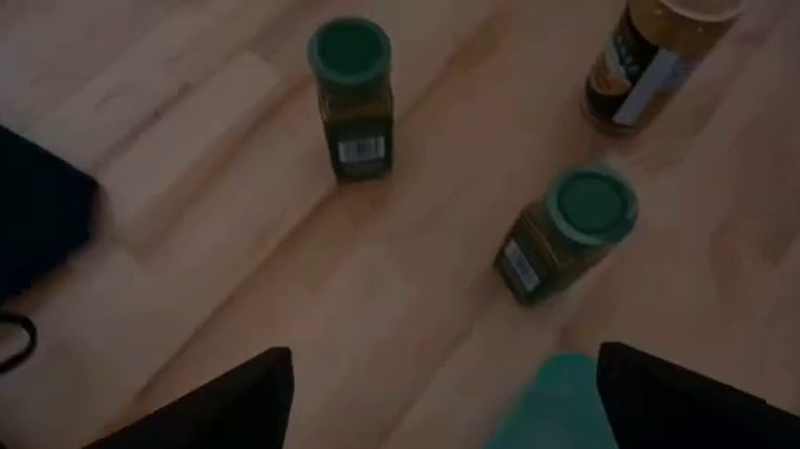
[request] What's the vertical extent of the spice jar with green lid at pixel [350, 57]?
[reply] It stands 10.8 centimetres high.
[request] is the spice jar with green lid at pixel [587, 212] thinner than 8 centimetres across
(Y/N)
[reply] Y
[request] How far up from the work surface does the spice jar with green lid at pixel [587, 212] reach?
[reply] I'd say 10.9 centimetres.
